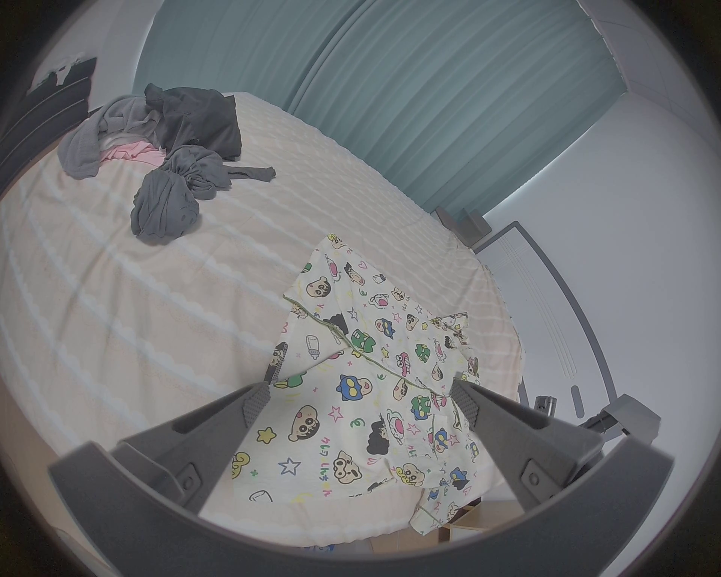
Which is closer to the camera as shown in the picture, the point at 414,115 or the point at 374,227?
the point at 374,227

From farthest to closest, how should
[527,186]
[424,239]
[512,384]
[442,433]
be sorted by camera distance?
[527,186] → [424,239] → [512,384] → [442,433]

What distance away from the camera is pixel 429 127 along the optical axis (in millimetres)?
1044

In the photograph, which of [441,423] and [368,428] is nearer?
[368,428]

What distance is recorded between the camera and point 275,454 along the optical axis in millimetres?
175

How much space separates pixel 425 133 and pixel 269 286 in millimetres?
1446

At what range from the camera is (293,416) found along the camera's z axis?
206 millimetres

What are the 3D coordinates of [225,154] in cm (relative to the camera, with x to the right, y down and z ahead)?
(-32.6, -32.3, 35.5)

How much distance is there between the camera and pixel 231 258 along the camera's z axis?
27.7 centimetres

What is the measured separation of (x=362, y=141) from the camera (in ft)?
3.804

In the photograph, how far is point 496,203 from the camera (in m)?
1.432

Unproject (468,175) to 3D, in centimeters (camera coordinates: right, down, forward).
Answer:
(85.8, -89.6, 128.6)

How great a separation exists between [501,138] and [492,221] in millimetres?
680

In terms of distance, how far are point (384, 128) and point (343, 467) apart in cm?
159.3

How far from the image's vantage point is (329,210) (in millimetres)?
520

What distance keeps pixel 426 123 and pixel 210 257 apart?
1.478 m

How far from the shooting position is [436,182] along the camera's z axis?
1.359 metres

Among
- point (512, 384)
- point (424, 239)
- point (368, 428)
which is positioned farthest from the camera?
point (424, 239)

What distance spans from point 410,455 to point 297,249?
1.414ft

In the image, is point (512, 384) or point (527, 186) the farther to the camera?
point (527, 186)

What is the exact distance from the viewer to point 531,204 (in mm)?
1122

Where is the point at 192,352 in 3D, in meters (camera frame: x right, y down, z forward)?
(-0.203, 0.079, 0.183)

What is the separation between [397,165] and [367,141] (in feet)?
0.914
